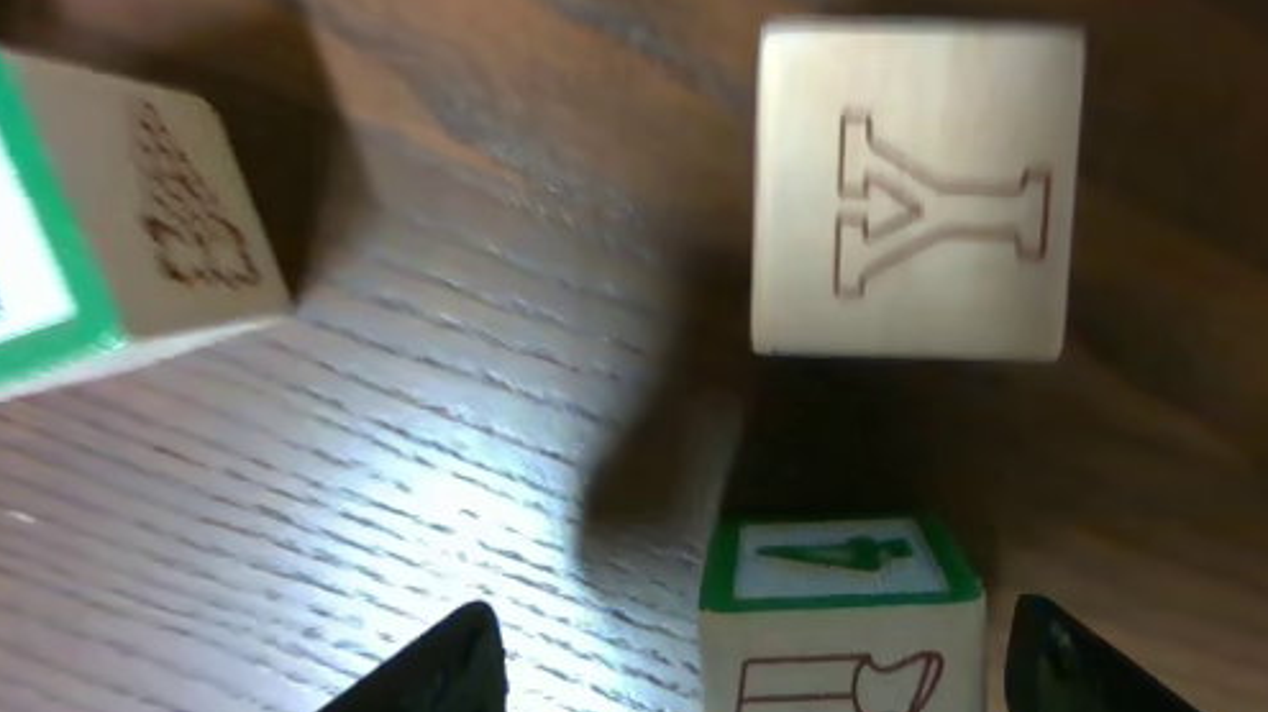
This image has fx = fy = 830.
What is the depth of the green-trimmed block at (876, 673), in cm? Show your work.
True span ≈ 2.9 cm
Edges: (703, 673), (984, 673)
Span in pixels = 984 - 703 = 281 px
Depth = focal length × true span / span in pixels = 830 × 2.9 / 281 = 8.6 cm
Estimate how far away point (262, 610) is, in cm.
11.7
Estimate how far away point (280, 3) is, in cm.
10.4
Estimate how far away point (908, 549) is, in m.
0.099
